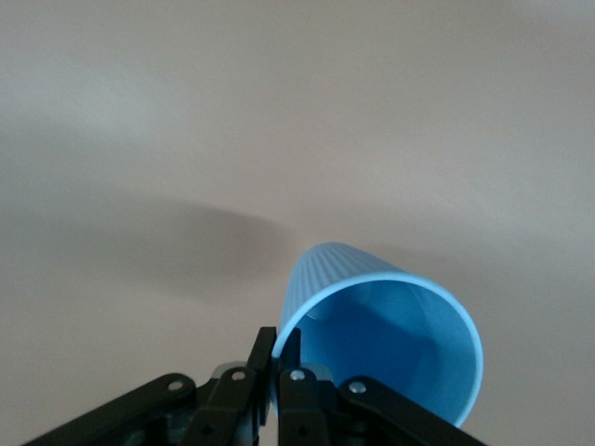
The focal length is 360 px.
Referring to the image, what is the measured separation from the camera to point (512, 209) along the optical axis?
321 mm

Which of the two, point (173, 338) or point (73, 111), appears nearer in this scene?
point (73, 111)

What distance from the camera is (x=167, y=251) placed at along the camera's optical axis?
30.8 cm

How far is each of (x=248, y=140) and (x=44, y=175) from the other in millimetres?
168

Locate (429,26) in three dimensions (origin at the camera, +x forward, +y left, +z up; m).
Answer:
(0.294, -0.107, 0.165)

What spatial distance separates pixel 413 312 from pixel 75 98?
29.4cm

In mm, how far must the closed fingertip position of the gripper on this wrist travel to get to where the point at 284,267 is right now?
155

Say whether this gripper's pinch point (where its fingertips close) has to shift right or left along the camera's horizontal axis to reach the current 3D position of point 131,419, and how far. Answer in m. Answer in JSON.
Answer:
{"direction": "left", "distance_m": 0.035}

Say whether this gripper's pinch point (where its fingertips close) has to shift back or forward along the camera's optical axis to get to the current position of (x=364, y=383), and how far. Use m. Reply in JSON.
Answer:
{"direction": "back", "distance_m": 0.053}

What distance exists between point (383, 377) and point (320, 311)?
87 mm

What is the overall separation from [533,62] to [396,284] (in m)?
0.241

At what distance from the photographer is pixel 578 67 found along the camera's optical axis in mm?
304

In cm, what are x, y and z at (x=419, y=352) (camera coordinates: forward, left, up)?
(17.0, -5.7, -6.0)

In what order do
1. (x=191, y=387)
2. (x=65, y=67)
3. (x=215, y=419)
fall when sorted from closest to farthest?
(x=215, y=419), (x=191, y=387), (x=65, y=67)

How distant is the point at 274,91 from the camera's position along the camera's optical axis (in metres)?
0.293

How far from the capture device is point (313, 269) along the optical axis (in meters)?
0.181

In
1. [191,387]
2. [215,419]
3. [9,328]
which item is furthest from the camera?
[9,328]

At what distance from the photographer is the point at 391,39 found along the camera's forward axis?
29.4 centimetres

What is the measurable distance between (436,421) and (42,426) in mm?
377

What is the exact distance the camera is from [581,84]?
30.6 cm

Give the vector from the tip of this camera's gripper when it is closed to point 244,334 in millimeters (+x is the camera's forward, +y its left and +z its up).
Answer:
(160, 40, -35)

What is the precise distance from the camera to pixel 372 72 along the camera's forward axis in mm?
296

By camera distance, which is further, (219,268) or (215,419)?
(219,268)

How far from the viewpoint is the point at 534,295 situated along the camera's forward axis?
33.6cm

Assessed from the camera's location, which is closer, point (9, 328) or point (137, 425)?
point (137, 425)

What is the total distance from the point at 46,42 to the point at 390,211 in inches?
12.02

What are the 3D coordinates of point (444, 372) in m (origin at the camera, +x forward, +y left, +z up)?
(0.148, -0.060, -0.060)
